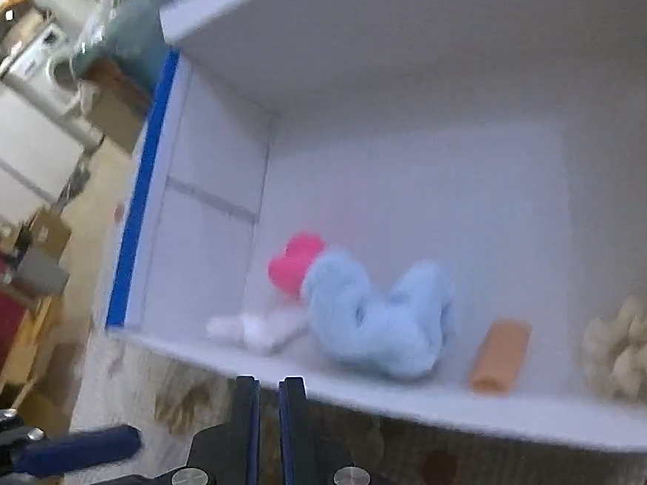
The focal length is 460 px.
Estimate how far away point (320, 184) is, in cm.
34.7
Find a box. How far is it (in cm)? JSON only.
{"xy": [504, 89], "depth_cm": 25.2}
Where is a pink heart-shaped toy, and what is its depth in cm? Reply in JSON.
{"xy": [286, 269], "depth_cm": 29.9}
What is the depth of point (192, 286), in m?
0.340
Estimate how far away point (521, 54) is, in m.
0.246
